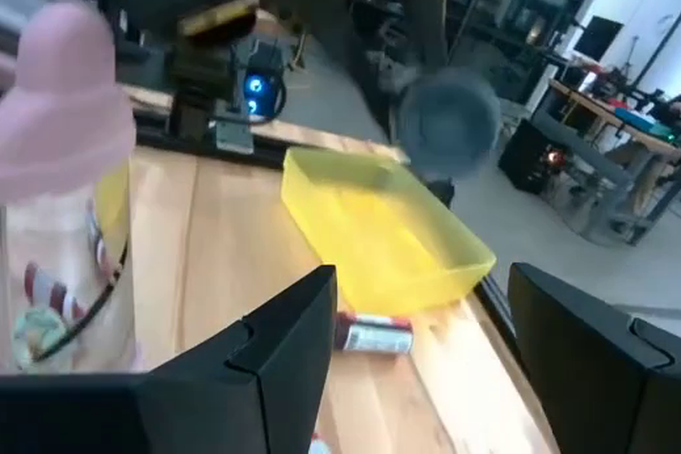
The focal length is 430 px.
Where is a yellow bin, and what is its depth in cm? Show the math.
Location: (411, 259)
Edge pixels: (289, 151), (446, 302)
Span in the image = sqrt((446 - 289)^2 + (302 - 151)^2) = 218 px
Physical span ≈ 27.7 cm
Distance = focal length * physical span / span in the image = 430 * 27.7 / 218 = 54.6 cm
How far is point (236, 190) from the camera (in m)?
0.557
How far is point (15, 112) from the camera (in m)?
0.156
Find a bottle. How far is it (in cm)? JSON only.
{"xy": [55, 143], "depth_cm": 17.0}
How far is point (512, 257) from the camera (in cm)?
257.8
